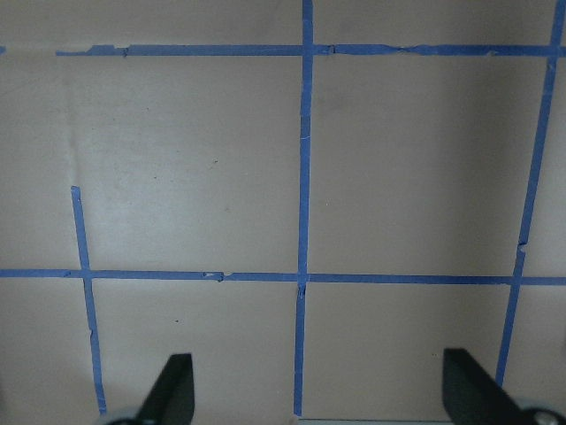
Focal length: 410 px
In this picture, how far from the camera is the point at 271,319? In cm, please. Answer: 48.4 centimeters
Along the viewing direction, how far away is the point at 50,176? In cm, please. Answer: 44.4 centimeters
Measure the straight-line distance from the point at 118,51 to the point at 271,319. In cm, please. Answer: 33.0 centimeters
